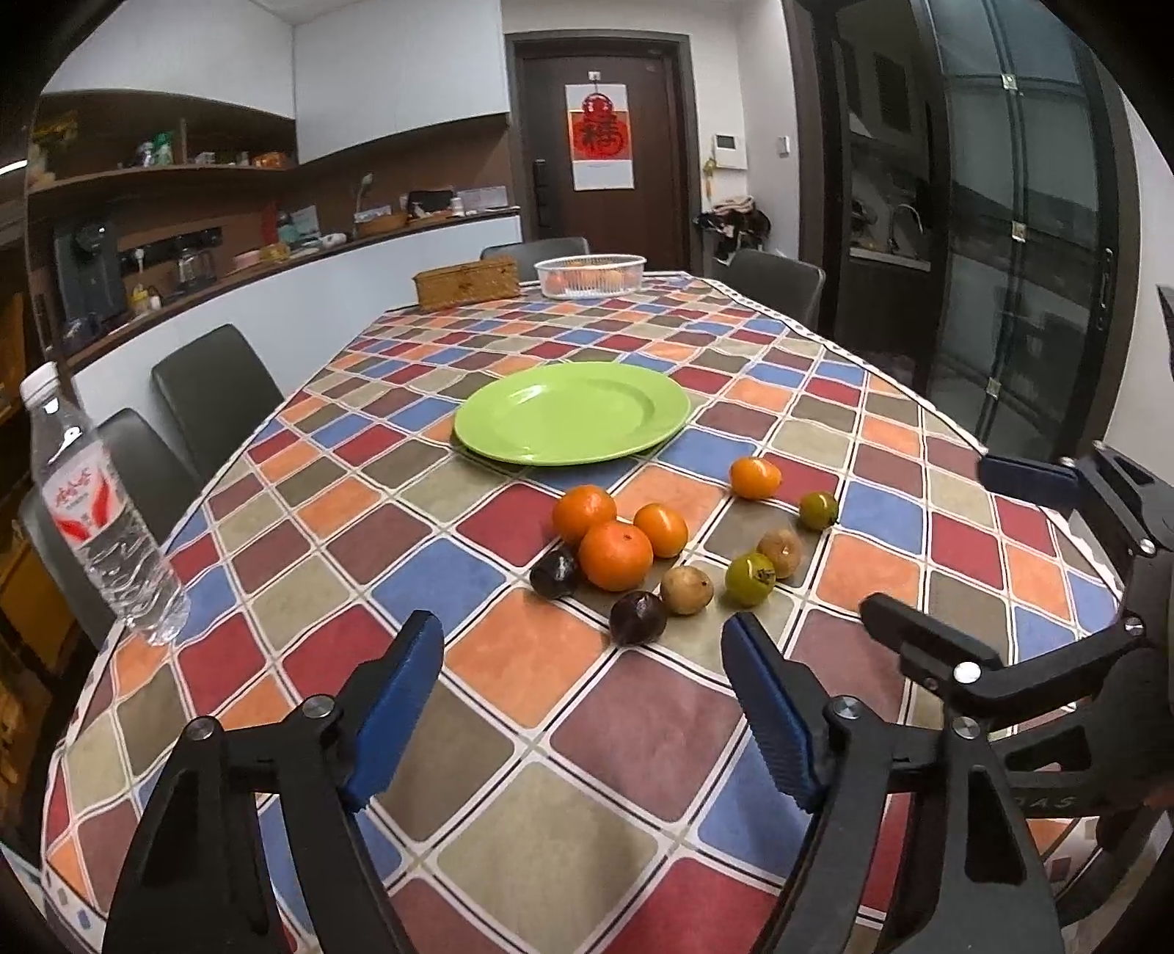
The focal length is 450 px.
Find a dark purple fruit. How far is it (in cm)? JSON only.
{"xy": [637, 617], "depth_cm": 21.5}
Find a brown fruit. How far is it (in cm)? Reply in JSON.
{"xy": [687, 591], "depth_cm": 22.2}
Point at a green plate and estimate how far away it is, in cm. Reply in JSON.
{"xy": [577, 412], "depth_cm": 43.3}
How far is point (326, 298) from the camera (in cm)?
158.2
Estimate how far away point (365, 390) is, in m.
0.573
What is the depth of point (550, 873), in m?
0.130
